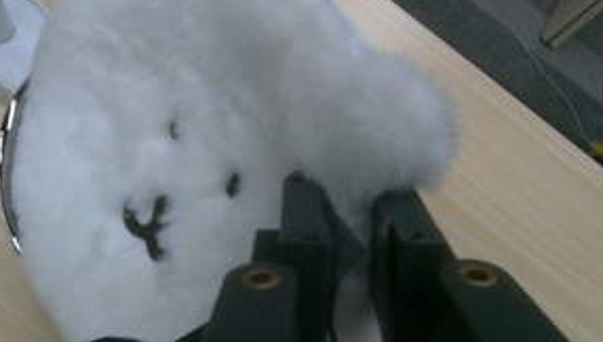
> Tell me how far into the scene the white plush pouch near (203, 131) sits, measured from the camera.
10.6 cm
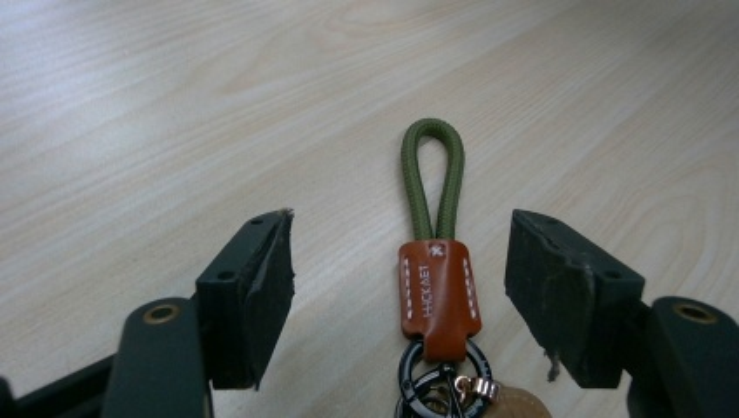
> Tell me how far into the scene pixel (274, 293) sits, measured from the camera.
8.0 cm
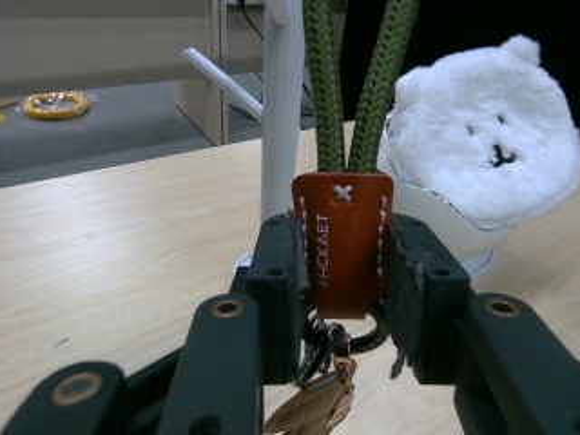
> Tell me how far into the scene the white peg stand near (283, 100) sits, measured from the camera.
19.9 cm
